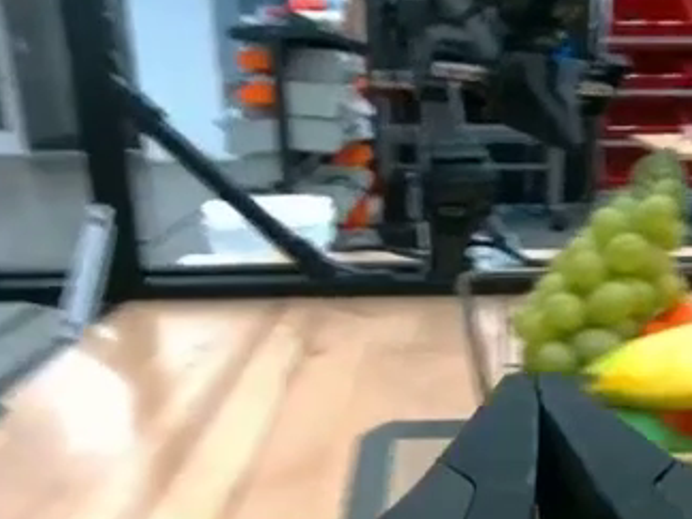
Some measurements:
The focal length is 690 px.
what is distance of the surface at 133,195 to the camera Looks like 77.8 centimetres.
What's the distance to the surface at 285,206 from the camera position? Roughly 251.4 centimetres from the viewpoint.
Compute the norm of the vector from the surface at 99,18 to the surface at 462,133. Estimated: 37.3 centimetres.
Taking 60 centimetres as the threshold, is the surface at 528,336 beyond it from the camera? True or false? false
